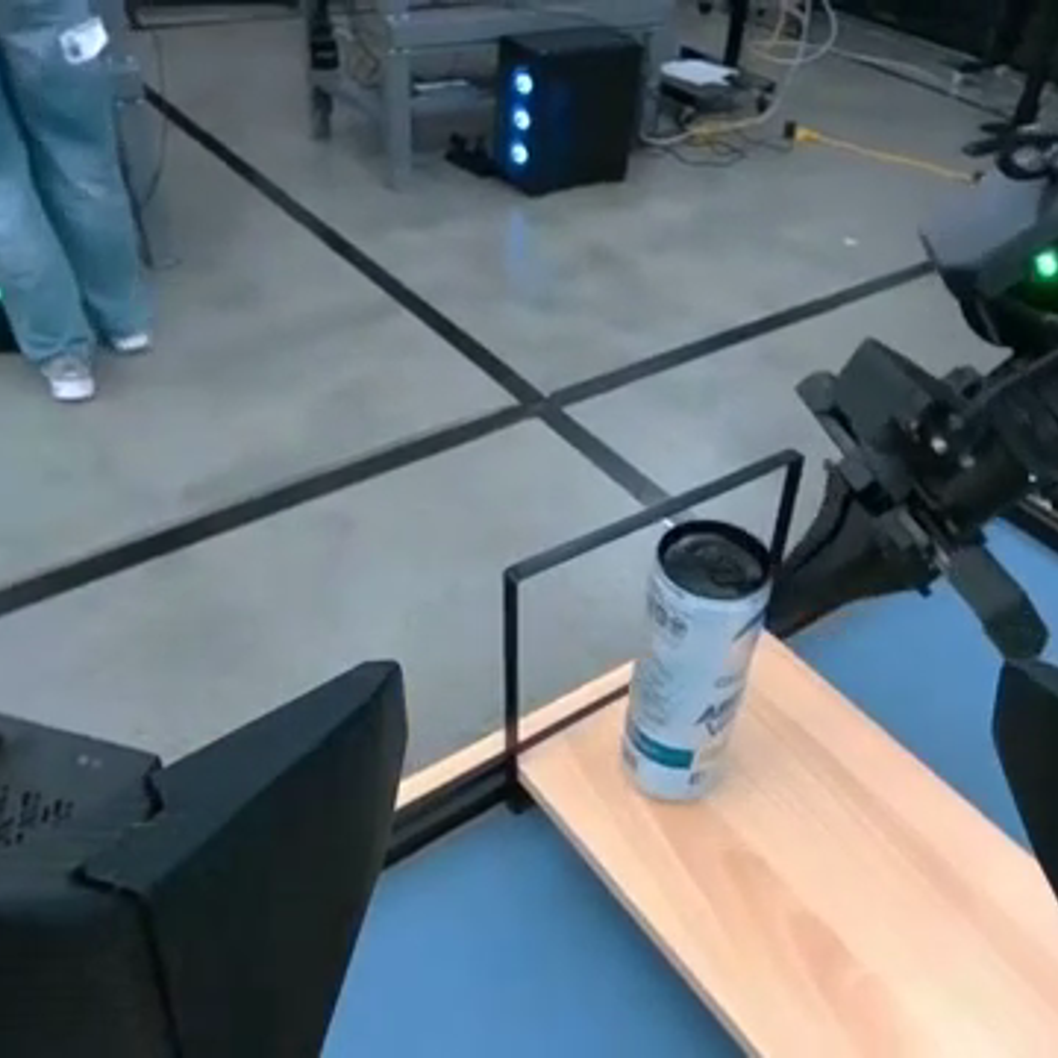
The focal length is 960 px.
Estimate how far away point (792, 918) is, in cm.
48.5
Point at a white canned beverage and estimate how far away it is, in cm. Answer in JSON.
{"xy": [706, 601], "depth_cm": 43.7}
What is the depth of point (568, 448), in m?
2.150
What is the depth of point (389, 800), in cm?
10.1
